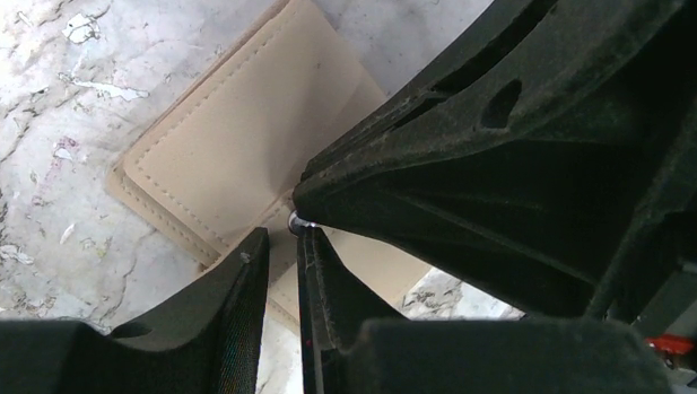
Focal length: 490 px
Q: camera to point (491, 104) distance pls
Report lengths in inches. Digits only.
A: 3.3
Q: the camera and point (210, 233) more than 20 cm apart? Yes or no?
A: no
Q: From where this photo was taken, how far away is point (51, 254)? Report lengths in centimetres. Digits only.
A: 13.9
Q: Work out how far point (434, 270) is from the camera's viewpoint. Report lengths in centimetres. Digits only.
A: 21.1
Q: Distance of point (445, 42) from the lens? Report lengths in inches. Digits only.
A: 6.9
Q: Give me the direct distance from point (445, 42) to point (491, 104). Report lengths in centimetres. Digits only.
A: 10.0
